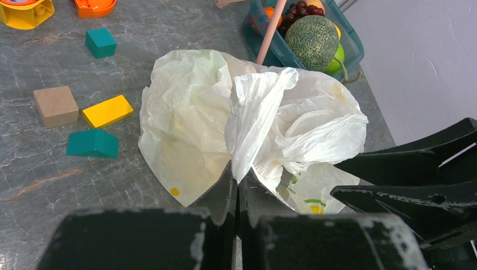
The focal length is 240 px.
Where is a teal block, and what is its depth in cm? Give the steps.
Pixel: (91, 143)
Edges: (92, 156), (93, 128)
Apparent size = √((93 - 92)² + (156 - 128)²) = 28 px
Physical size ≈ 3.0 cm
Distance from the camera = focal length · physical size / apparent size = 240 · 3.0 / 28 = 25.7 cm
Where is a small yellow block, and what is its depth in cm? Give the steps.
Pixel: (113, 109)
Edges: (86, 121), (128, 103)
Apparent size = √((128 - 86)² + (121 - 103)²) = 46 px
Physical size ≈ 5.1 cm
Distance from the camera = focal length · physical size / apparent size = 240 · 5.1 / 46 = 26.6 cm
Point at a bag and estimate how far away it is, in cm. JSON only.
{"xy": [206, 81], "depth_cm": 29.4}
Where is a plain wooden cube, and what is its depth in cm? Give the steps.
Pixel: (57, 106)
Edges: (52, 87), (61, 125)
Apparent size = √((61 - 52)² + (125 - 87)²) = 39 px
Physical size ≈ 3.9 cm
Distance from the camera = focal length · physical size / apparent size = 240 · 3.9 / 39 = 24.0 cm
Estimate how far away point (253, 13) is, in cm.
44.0
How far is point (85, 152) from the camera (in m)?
0.258
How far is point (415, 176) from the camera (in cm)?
23.6
